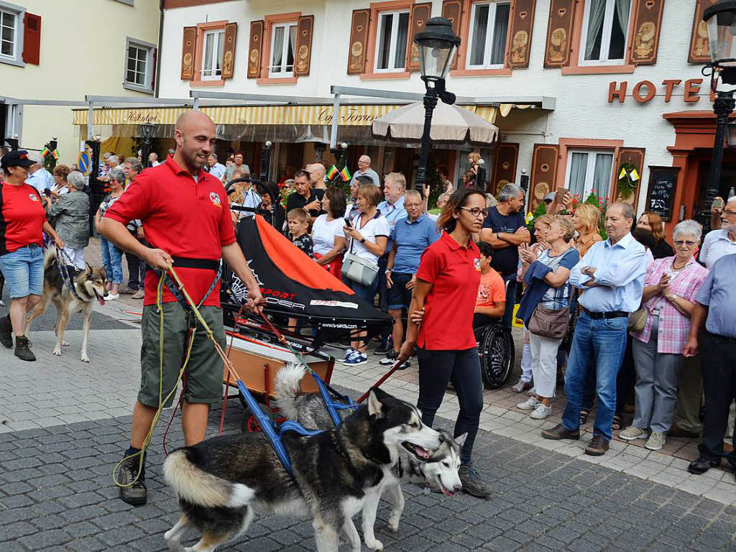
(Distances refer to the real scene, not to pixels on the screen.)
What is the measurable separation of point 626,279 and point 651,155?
9524mm

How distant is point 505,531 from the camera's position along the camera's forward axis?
186 inches

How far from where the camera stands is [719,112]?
26.6ft

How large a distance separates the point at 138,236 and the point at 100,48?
65.4 feet

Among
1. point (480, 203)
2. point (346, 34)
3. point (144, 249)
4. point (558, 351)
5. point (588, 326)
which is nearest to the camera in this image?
point (144, 249)

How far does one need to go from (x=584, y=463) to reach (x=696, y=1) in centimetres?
1112

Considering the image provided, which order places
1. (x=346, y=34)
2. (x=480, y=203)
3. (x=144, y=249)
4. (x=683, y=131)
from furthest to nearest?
(x=346, y=34), (x=683, y=131), (x=480, y=203), (x=144, y=249)

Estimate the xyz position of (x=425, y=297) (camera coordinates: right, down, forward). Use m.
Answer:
(0.41, 0.15, 5.25)

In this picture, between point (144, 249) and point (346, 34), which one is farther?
point (346, 34)

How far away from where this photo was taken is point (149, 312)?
449 cm

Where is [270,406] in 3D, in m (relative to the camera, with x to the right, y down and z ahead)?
(-0.78, 1.05, 5.98)

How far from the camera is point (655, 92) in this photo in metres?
14.6

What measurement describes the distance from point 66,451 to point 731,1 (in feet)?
24.2

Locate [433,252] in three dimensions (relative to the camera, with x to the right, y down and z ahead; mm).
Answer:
(450, -162, 5145)

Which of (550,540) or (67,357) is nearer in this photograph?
(550,540)

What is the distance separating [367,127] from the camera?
16875mm

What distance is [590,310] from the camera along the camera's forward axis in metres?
6.45

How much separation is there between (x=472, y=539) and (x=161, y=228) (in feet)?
8.75

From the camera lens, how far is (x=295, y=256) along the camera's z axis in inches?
248

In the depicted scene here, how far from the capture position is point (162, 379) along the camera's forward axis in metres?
4.47

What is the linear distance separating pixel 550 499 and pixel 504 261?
13.6 ft

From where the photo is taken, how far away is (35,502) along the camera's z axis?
4453 mm

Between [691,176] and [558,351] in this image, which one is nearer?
[558,351]
